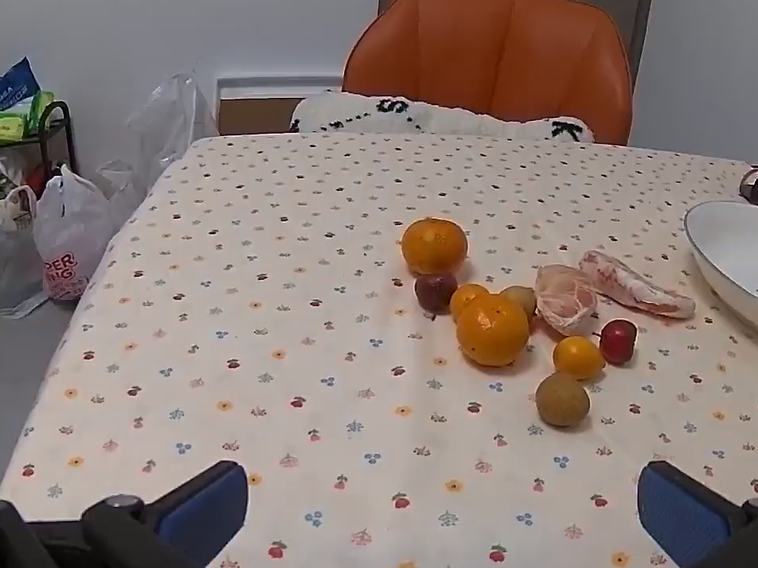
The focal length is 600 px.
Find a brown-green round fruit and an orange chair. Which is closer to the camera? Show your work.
Brown-green round fruit: at (561, 401), depth ≈ 28.7 cm
Orange chair: at (488, 57), depth ≈ 94.2 cm
Comparison: 28.7 < 94.2
Closer to the camera: brown-green round fruit
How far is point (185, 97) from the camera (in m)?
1.439
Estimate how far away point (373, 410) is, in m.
0.292
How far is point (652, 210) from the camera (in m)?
0.540
